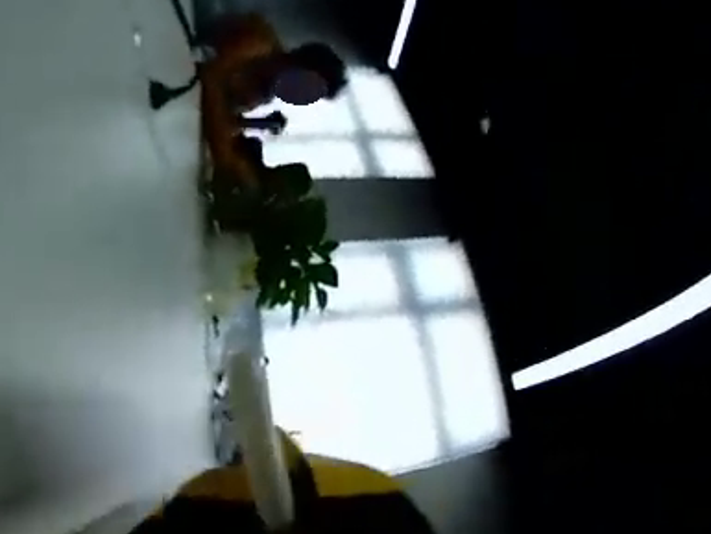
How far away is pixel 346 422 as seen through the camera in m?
2.430

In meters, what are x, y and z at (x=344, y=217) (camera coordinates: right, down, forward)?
(-0.085, -0.402, 3.108)

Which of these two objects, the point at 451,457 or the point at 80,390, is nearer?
the point at 80,390

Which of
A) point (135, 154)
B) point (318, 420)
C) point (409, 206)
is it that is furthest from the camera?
point (409, 206)

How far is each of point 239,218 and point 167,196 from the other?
51.9 cm

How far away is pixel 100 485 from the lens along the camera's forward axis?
0.508ft

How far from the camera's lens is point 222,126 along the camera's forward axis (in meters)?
1.059

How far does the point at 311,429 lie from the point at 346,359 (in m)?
0.543

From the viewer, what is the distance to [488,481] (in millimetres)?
2484

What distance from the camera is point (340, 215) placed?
3106 mm

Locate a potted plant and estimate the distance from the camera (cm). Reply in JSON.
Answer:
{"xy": [290, 257], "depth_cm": 101.1}

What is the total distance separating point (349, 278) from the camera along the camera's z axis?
9.498ft

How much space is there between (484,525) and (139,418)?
298.9 cm

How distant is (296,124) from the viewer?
3.477 m

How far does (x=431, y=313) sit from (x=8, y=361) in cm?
295.4

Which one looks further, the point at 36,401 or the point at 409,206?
the point at 409,206

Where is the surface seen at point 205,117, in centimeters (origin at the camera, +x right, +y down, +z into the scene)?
(-43.6, -46.0, 104.3)

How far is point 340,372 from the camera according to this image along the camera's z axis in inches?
101.28
